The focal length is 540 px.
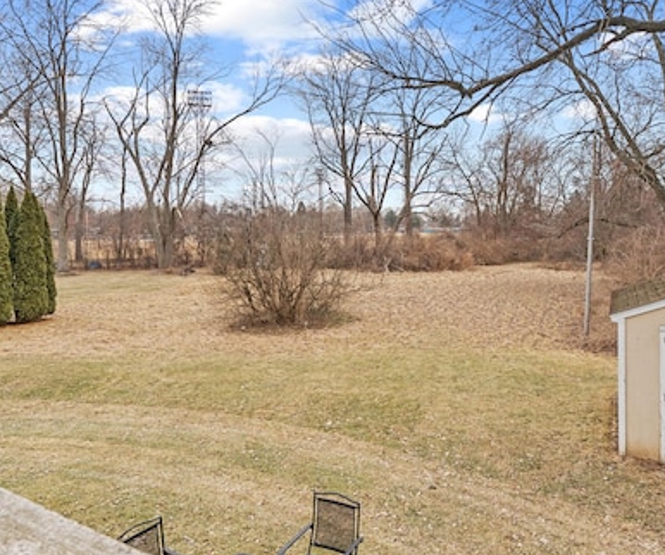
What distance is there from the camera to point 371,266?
19565 millimetres

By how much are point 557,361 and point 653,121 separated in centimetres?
646

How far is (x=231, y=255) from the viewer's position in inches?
429

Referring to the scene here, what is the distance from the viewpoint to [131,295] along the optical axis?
1495 centimetres

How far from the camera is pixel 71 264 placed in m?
25.0

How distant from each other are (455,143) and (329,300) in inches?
333

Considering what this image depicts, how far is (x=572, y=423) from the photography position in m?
5.74

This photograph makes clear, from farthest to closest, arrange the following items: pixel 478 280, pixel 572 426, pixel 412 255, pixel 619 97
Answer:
pixel 412 255
pixel 478 280
pixel 619 97
pixel 572 426

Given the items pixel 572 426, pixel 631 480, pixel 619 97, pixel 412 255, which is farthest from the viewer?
pixel 412 255

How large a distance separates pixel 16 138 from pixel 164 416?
2069 centimetres

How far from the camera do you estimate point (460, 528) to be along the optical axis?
385 cm

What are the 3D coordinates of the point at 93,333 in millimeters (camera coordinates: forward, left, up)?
(10128, 4158, -938)

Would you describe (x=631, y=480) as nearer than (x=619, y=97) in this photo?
Yes

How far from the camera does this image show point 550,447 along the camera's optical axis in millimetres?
5189

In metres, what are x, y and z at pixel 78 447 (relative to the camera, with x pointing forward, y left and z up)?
(5.33, 2.28, -1.51)

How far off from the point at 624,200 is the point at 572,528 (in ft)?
35.2

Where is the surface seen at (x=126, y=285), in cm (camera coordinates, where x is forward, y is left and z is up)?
(1773, 636, -17)

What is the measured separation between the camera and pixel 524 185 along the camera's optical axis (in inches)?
939

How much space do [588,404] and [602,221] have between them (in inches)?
293

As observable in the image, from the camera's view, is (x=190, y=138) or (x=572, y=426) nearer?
(x=572, y=426)

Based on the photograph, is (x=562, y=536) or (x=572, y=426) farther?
(x=572, y=426)

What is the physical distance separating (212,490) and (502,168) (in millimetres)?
22708

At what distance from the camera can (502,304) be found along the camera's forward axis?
12876mm
